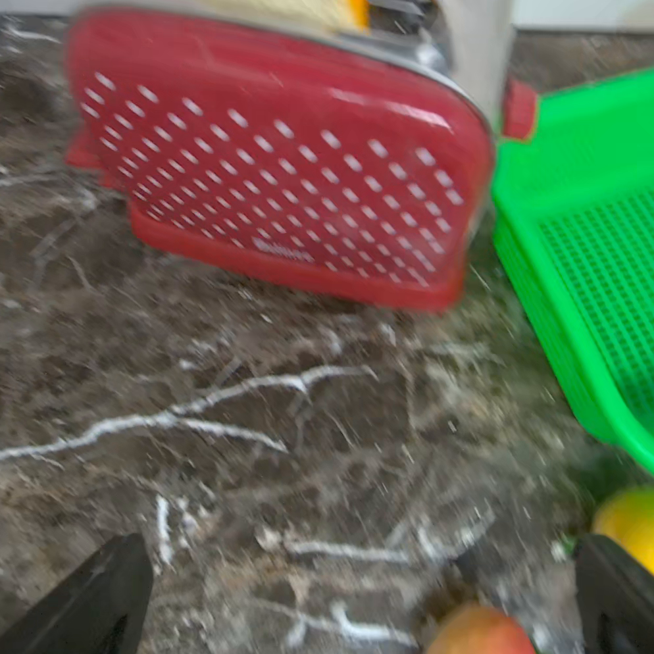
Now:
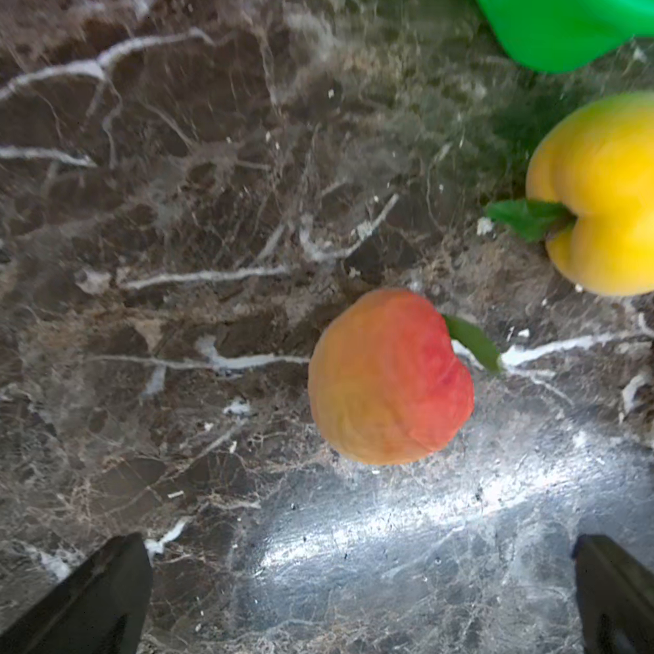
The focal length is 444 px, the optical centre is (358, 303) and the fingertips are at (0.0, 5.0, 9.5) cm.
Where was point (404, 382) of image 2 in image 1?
out of view
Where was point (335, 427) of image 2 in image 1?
out of view
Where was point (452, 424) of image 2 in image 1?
out of view
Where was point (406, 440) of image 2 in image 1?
out of view
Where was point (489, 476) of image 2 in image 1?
out of view
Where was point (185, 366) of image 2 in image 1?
[321, 626]
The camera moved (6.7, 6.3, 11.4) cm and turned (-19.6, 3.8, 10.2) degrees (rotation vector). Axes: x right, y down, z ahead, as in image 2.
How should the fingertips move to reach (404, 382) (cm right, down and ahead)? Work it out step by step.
Same point in image 1: out of view, so can't triangulate
Depth ≈ 16.7 cm
Right of the camera ≈ 1.7 cm
Down from the camera ≈ 2.8 cm
Offset = (right, down, depth) - fingertips = (1.7, 2.8, 16.7) - (0.0, 5.0, 9.5) = (1.7, -2.2, 7.2) cm
Between the fingers? no
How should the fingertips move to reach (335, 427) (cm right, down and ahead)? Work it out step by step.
Same point in image 1: out of view, so can't triangulate
Depth ≈ 17.9 cm
Right of the camera ≈ -0.9 cm
Down from the camera ≈ 4.7 cm
Offset = (right, down, depth) - fingertips = (-0.9, 4.7, 17.9) - (0.0, 5.0, 9.5) = (-0.9, -0.3, 8.4) cm
Between the fingers? no
